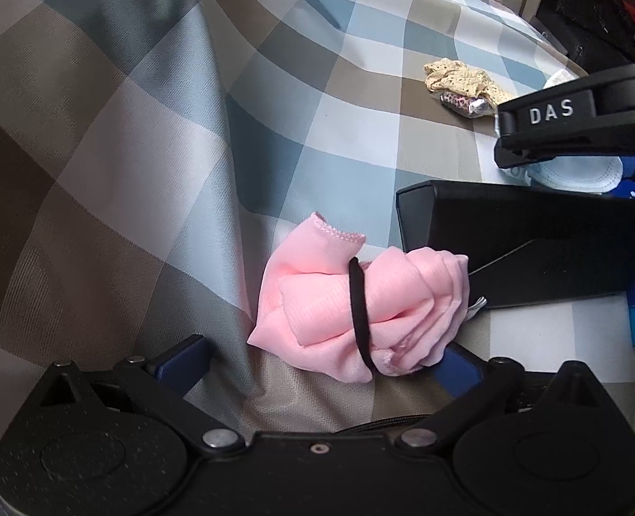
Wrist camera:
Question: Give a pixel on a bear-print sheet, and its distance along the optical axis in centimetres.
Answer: I don't see a bear-print sheet.

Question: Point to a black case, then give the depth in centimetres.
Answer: column 526, row 245, 14.1 cm

